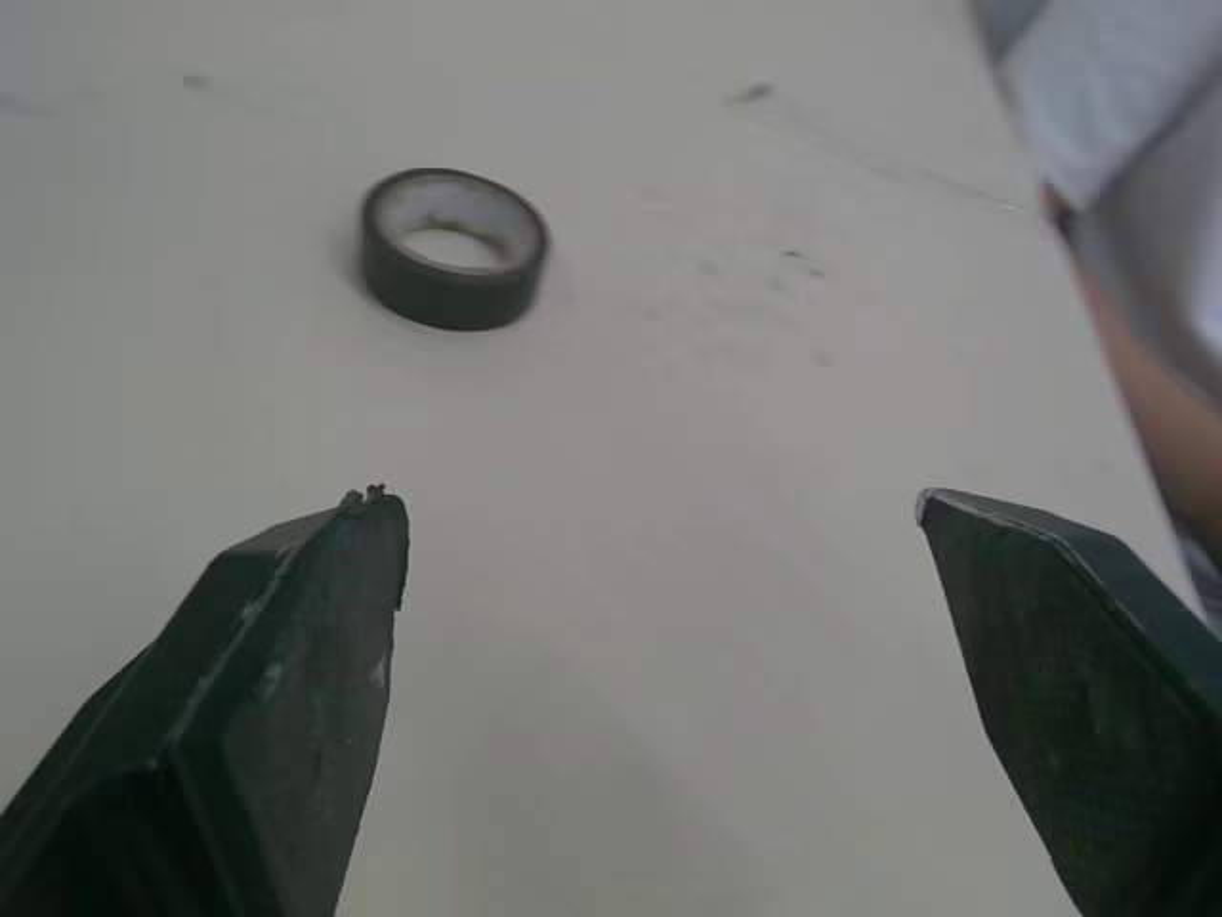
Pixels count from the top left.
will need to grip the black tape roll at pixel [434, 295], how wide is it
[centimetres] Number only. 4.8
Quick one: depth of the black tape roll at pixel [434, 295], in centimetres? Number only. 20.0
